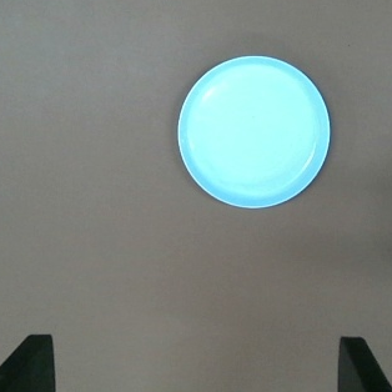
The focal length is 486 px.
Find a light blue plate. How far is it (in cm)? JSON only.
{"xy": [254, 133], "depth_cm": 60.4}
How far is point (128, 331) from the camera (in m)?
0.654
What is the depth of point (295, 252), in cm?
63.1
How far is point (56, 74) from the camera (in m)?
0.606
